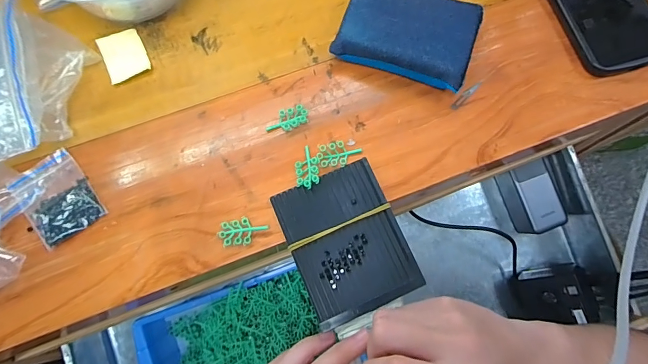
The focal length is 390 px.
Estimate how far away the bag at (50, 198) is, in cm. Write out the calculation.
Edges: (35, 166), (80, 232)
Actual size: about 6.3 cm
Size in pixels = sqrt((80 - 35)^2 + (232 - 166)^2) = 80 px
Depth = focal length * actual size / size in pixels = 390 * 6.3 / 80 = 30.7 cm
